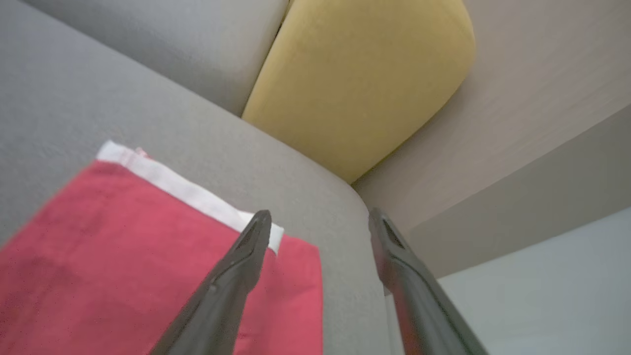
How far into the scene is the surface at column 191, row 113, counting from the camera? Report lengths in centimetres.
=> 33.9
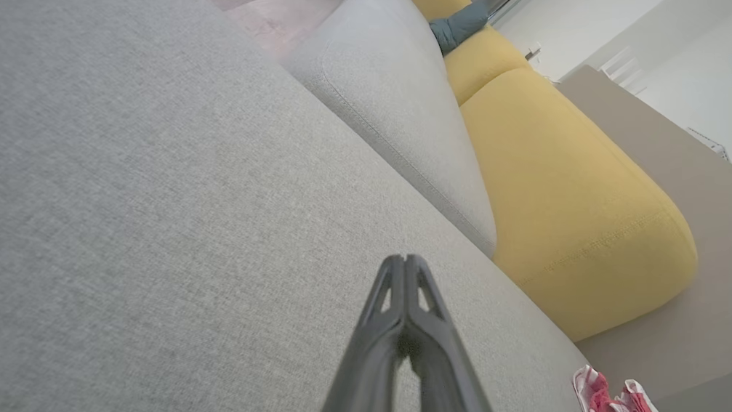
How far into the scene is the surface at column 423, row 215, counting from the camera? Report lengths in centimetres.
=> 42.9
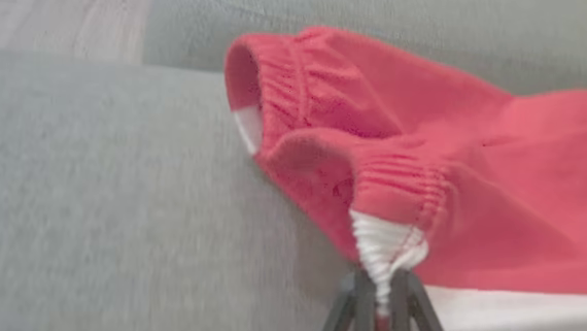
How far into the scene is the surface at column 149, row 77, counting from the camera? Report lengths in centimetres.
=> 27.8
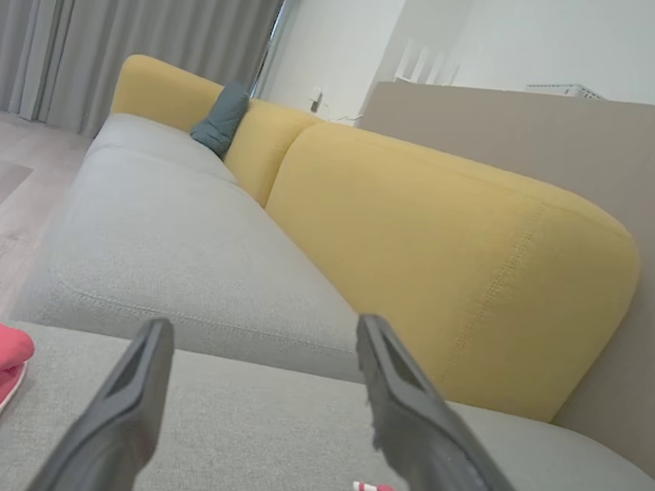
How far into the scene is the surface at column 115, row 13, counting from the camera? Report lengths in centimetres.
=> 320.1
